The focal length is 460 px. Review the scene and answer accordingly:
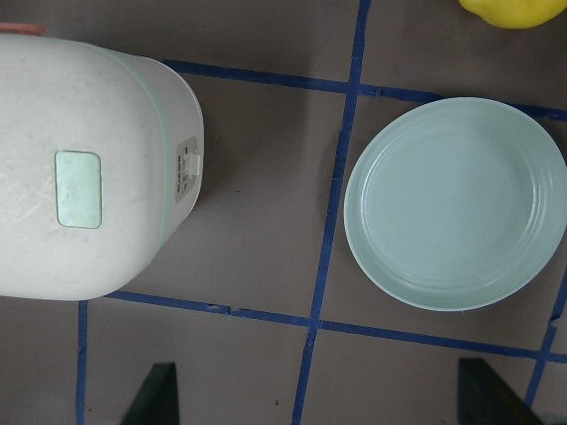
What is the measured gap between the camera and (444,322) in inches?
18.58

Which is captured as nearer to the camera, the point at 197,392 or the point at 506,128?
the point at 506,128

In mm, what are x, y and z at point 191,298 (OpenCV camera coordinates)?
(-96, 90, 483)

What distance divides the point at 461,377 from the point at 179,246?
0.360 m

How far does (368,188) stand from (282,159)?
3.37 inches

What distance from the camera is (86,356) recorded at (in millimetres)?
510

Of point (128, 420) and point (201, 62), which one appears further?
point (201, 62)

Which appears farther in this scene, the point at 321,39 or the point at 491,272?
the point at 491,272

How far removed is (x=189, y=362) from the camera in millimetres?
504

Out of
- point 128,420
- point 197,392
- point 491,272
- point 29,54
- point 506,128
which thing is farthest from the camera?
point 197,392

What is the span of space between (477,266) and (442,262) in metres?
0.034

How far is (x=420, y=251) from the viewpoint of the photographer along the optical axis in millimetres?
443

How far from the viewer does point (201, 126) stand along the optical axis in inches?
15.52

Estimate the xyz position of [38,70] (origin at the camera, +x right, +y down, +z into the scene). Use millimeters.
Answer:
(-135, -78, 250)

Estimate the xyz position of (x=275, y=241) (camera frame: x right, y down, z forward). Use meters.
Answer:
(-0.008, 0.029, 0.460)

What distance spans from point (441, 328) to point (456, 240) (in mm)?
99

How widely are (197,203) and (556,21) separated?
362 millimetres

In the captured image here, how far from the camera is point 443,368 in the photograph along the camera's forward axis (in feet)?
1.595

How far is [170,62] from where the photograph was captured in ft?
1.372

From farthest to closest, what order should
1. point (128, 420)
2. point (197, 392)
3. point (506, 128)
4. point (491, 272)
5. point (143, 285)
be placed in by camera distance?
point (197, 392) → point (143, 285) → point (491, 272) → point (506, 128) → point (128, 420)

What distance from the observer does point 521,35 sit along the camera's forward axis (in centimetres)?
39.2

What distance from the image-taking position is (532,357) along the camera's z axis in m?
0.477

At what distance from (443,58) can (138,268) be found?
0.311 metres
